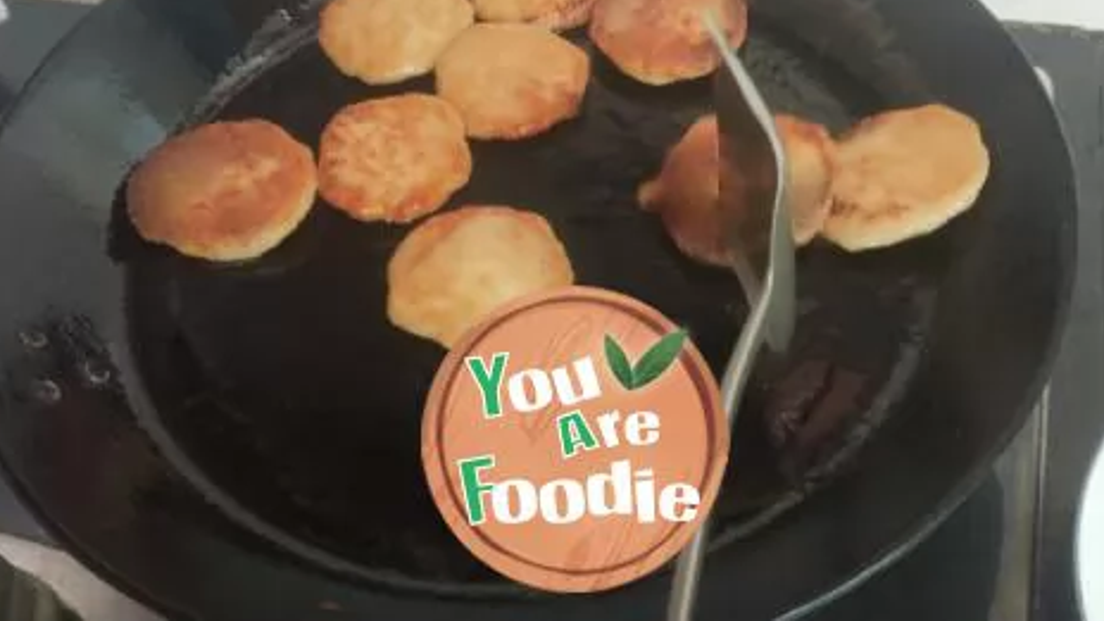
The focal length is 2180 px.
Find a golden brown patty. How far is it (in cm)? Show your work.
Pixel: (700, 186)
Endpoints: (641, 205), (831, 165)
Span in pixels = √((831 - 641)² + (205 - 165)²) = 194 px
Real span ≈ 6.8 cm
Distance from the camera = focal length × real span / span in pixels = 2180 × 6.8 / 194 = 76.4 cm
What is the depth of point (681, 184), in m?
0.77
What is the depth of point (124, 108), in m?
0.81
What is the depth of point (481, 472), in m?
0.71
